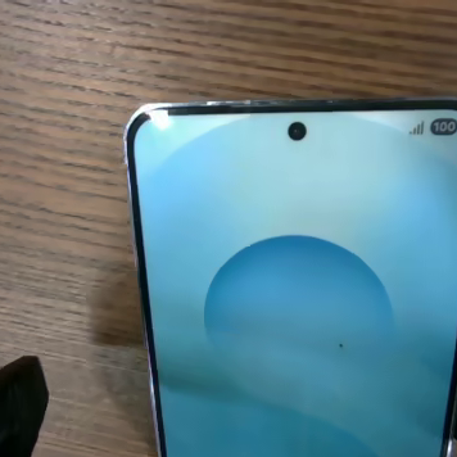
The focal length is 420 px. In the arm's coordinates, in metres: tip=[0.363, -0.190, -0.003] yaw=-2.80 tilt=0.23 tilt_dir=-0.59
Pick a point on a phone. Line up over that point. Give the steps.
Phone: at (303, 295)
Going straight down, the gripper lands at: (247, 379)
Gap right in the image ≈ 0.012 m
Gap up in the image ≈ 0.021 m
Image right, in the arm's axes = (cos(yaw), sin(yaw)) = (cos(-2.80), sin(-2.80)) = (-0.942, -0.335)
Image up, in the arm's axes = (-sin(yaw), cos(yaw)) = (0.335, -0.942)
Move = gap right * image right + gap up * image up = 0.012 * (-0.942, -0.335) + 0.021 * (0.335, -0.942) = (-0.004, -0.024) m
Target = tip + move = (0.363, -0.190) + (-0.004, -0.024) = (0.359, -0.214) m
Distance to move = sqrt((-0.004)^2 + (-0.024)^2) = 0.024 m
Already lined up (within 0.02 m)? 0.024 >= 0.02, so no
